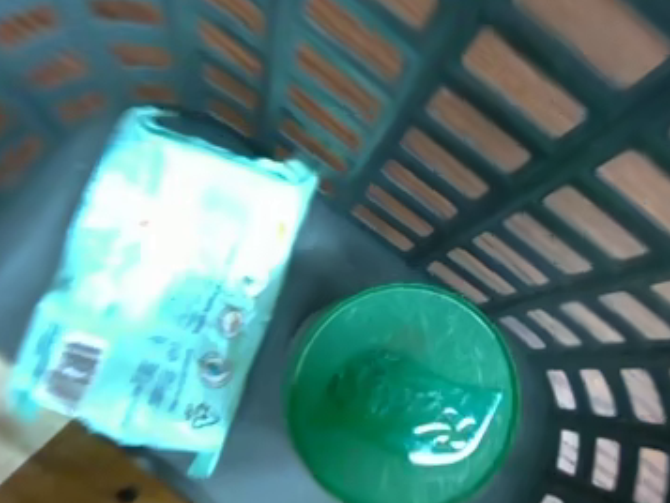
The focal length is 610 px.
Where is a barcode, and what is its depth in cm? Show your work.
Position in the image: (70, 372)
Edge pixels: (58, 401), (88, 338)
Apparent span = √((88 - 58)² + (401 - 338)²) = 70 px
Actual span ≈ 2.4 cm
Distance from the camera = focal length × actual span / apparent span = 610 × 2.4 / 70 = 20.9 cm
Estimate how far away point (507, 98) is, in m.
0.121
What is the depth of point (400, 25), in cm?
12.0
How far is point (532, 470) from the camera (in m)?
0.251
